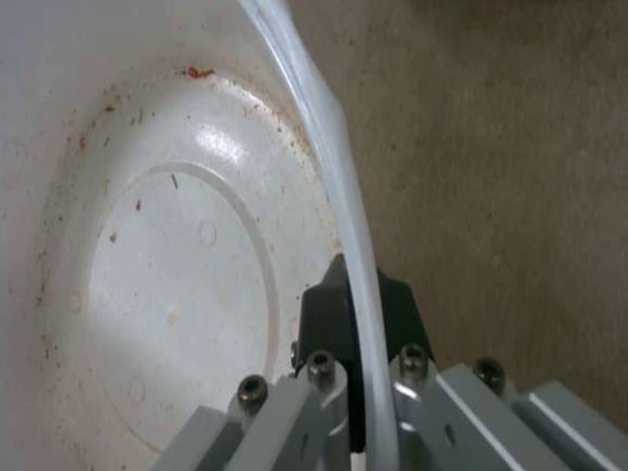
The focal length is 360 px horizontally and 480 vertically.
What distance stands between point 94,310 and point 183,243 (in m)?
0.064

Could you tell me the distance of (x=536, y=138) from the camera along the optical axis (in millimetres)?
605

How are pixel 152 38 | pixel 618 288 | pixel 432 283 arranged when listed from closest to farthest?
pixel 152 38 → pixel 618 288 → pixel 432 283

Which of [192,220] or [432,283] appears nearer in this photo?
[192,220]

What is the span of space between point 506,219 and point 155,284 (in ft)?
2.081

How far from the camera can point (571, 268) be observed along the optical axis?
0.591m

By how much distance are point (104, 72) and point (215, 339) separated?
11.9cm

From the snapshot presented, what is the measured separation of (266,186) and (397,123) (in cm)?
66.7

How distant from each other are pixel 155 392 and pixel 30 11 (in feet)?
0.498

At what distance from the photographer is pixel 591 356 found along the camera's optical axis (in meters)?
0.587

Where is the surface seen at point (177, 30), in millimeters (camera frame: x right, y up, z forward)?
(-63, 71, 165)

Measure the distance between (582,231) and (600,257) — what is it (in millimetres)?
41

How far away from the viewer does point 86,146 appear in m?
0.198

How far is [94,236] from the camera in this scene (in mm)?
204

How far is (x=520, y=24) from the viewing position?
0.603 metres

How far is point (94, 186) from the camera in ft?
0.661

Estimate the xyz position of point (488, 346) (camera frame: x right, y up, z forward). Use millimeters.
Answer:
(346, -165, 686)

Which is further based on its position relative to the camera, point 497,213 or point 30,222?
point 497,213

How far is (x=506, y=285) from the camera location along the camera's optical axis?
65.6 centimetres

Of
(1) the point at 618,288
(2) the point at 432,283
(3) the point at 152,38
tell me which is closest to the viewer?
(3) the point at 152,38

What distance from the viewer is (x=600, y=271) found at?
22.41 inches

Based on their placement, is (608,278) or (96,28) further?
(608,278)

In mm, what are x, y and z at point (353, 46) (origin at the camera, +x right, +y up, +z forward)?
(94, 337, 841)
